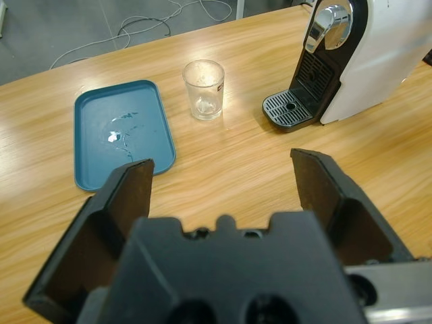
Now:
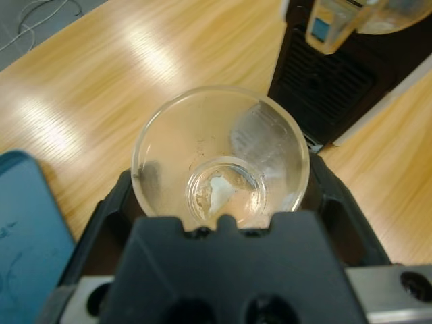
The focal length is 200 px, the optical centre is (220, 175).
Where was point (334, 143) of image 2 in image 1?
[320, 120]
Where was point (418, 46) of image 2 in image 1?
[345, 55]
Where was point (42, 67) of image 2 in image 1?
[168, 49]
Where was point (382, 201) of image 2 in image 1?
[341, 157]
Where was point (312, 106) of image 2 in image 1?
[310, 91]
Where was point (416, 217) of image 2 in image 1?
[361, 171]
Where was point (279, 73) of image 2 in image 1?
[297, 72]
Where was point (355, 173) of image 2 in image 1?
[330, 140]
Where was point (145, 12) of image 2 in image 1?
[232, 37]
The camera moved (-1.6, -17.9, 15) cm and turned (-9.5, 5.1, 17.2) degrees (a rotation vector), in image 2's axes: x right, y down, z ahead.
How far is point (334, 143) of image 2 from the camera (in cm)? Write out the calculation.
In image 1: (320, 120)
Lens distortion: small
Corrected for the turn = (320, 120) rotated by (9.5, -5.1, -17.2) degrees = (279, 59)
Parallax in y = 59 − 143 = -84 px
Pixels from centre = 59 − 175 = -116 px
Depth = (focal length × move down − pixels from centre × move ahead) ÷ parallax = (200 × (-17.9) − (-116) × 15) ÷ (-84) = (-3580 − (-1740)) ÷ (-84) = -1840 ÷ (-84) = 21.9 cm
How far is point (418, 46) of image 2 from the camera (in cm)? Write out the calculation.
In image 1: (345, 55)
Lens distortion: too large to triangulate
Depth by eye ≈ 9.6 cm
